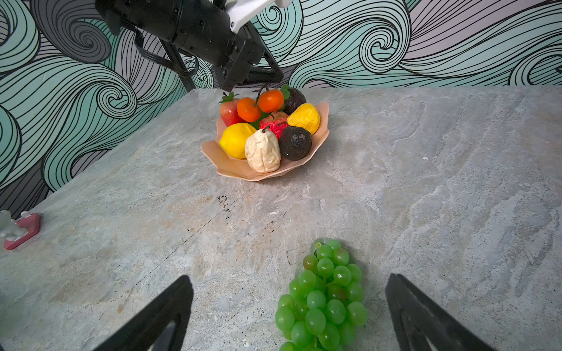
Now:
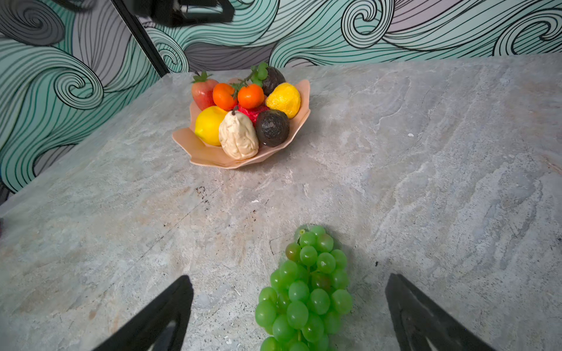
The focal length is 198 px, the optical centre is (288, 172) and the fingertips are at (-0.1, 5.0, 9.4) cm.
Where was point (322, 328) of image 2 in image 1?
[338, 337]
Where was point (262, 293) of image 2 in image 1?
[280, 299]
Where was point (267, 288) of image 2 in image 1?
[286, 295]
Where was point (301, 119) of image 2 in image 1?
[320, 138]
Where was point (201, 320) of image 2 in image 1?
[220, 322]
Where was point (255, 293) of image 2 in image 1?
[272, 300]
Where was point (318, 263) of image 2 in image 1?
[335, 275]
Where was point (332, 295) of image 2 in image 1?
[348, 307]
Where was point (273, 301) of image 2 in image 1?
[291, 308]
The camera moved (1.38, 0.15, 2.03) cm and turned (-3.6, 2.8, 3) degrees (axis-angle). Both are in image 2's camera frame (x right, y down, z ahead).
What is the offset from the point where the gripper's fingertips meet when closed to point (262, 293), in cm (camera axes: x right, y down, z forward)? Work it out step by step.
Same point in image 1: (280, 299)
Lens distortion: small
Without the rotation = (280, 299) rotated by (3.6, -2.8, -3) degrees = (277, 283)
Parallax in x = 277 - 262 = 15 px
Pixels from centre = 277 - 288 = -11 px
Depth = (focal length · move right - pixels from centre · move ahead) / parallax = (198 · 1.38 - (-11) · 2.03) / 15 = (273.24 - (-22.33)) / 15 = 295.57 / 15 = 19.7 cm
Right of the camera ≈ -2.7 cm
Down from the camera ≈ 11.3 cm
Offset = (right, down, depth) - fingertips = (-2.7, 11.3, 19.7) - (-0.1, 5.0, 9.4) = (-2.6, 6.3, 10.3) cm
Would the fingertips close on that exact spot? no
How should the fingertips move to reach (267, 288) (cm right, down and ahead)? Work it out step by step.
Same point in image 1: (286, 295)
Lens distortion: small
Without the rotation = (286, 295) rotated by (3.6, -2.8, -3) degrees = (282, 279)
Parallax in x = 282 - 267 = 15 px
Pixels from centre = 282 - 288 = -6 px
Depth = (focal length · move right - pixels from centre · move ahead) / parallax = (198 · 1.38 - (-6) · 2.03) / 15 = (273.24 - (-12.18)) / 15 = 285.42 / 15 = 19.0 cm
Right of the camera ≈ -2.1 cm
Down from the camera ≈ 10.4 cm
Offset = (right, down, depth) - fingertips = (-2.1, 10.4, 19.0) - (-0.1, 5.0, 9.4) = (-2.0, 5.4, 9.6) cm
Would the fingertips close on that exact spot? no
